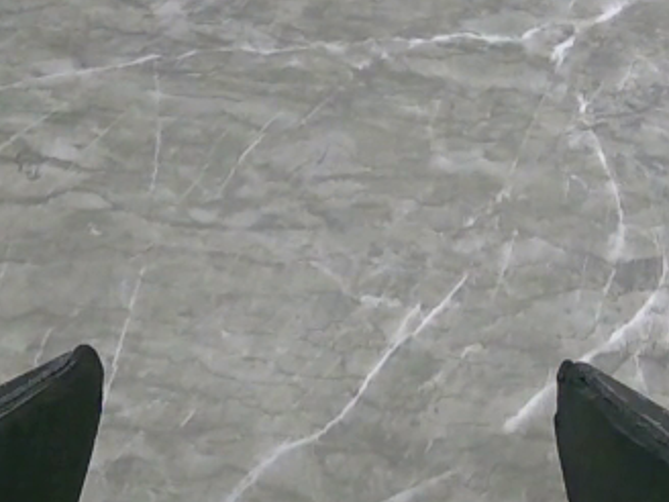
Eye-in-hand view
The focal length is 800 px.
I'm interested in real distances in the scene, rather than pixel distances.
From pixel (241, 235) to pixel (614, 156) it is 15 centimeters.
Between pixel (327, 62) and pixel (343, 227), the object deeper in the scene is pixel (327, 62).
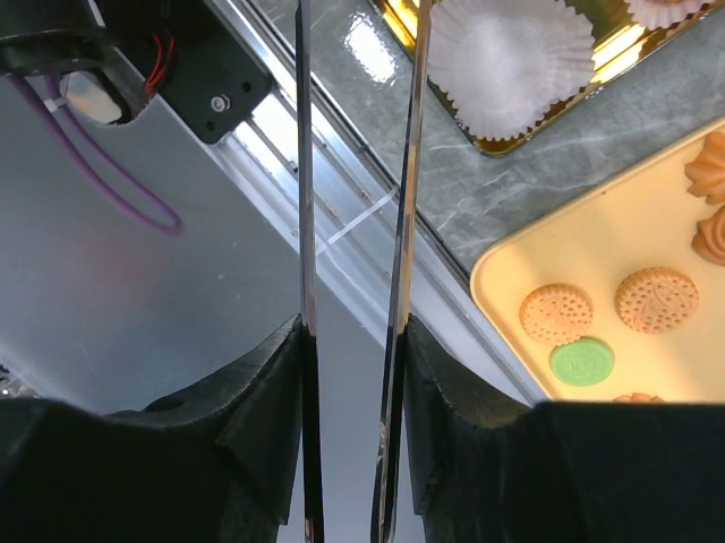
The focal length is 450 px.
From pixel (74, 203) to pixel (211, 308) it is 14 centimeters.
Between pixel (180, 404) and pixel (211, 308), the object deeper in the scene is pixel (211, 308).
